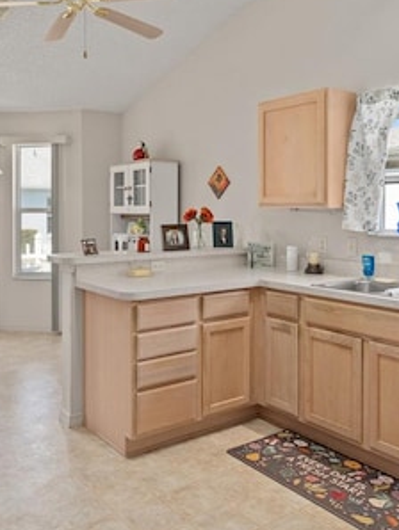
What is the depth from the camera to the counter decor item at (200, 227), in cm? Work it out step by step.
Opposite edges: (198, 207), (198, 248)
True span parallel to the image plane ~ 34.5 cm
Apparent span = 248 - 207 = 41 px
Focal length ~ 550 px
Distance = focal length * true span / apparent span = 550 * 34.5 / 41 = 462.8 cm
